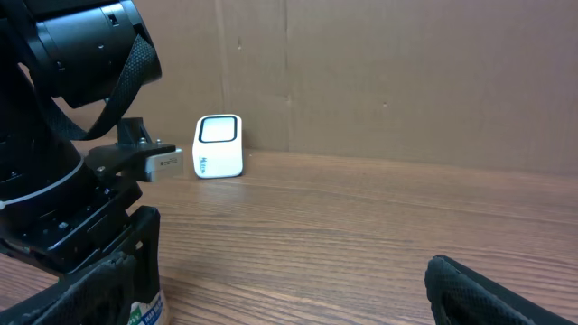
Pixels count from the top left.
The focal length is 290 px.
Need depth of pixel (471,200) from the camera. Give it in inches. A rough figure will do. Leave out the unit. 18
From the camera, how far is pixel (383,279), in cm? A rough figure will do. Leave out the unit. 33
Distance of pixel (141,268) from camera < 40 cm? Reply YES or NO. YES
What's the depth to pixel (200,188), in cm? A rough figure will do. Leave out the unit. 52
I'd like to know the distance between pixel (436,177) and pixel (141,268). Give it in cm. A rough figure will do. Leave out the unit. 50
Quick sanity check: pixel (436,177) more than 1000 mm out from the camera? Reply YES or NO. NO
